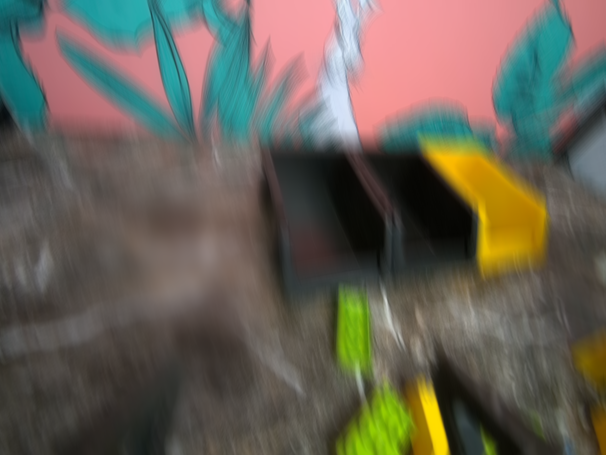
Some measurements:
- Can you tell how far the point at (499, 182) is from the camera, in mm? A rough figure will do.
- Roughly 384 millimetres from the viewpoint.
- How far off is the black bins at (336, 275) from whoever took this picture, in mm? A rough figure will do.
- Depth: 257 millimetres.
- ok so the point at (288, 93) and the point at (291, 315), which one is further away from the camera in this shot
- I think the point at (288, 93).
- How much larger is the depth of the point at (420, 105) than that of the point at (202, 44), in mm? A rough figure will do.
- 144 millimetres, approximately.
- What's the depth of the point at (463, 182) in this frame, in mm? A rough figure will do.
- 439 millimetres, roughly.
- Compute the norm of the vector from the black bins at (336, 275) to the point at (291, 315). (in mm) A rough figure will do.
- It comes to 60 millimetres.
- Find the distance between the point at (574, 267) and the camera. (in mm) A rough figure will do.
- About 390 millimetres.
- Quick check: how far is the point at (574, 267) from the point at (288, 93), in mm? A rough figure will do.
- Just about 532 millimetres.
